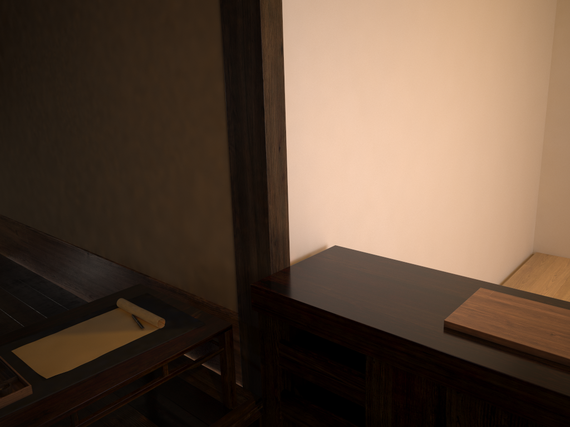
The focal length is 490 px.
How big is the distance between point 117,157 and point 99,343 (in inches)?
36.5

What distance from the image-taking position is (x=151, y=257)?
2272 millimetres

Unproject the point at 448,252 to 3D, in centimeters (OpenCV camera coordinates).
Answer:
(101, 33, 304)

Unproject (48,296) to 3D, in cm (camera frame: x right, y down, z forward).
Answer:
(-138, 57, 288)

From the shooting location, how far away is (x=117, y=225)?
242 cm

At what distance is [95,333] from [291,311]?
73 centimetres

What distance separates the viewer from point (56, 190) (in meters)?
2.80

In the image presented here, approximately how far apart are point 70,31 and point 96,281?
4.23 ft

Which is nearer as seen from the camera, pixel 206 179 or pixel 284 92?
pixel 284 92

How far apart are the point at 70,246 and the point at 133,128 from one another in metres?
1.03

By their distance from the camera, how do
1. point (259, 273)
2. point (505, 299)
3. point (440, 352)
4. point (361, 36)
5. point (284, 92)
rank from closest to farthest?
point (440, 352)
point (505, 299)
point (284, 92)
point (259, 273)
point (361, 36)

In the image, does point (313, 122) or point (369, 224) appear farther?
point (369, 224)

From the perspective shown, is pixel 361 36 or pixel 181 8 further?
pixel 361 36

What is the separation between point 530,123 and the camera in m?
3.95

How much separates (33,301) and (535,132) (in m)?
3.90

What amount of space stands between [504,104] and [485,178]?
0.55m

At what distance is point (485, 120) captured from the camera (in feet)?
10.5

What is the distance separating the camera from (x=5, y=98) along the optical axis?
9.90ft

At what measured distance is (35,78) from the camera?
269 cm

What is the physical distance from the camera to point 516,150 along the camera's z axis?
378cm

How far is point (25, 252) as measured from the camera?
3289mm

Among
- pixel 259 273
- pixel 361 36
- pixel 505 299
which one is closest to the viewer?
pixel 505 299

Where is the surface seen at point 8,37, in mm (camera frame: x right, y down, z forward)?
(-1573, -921, 2808)
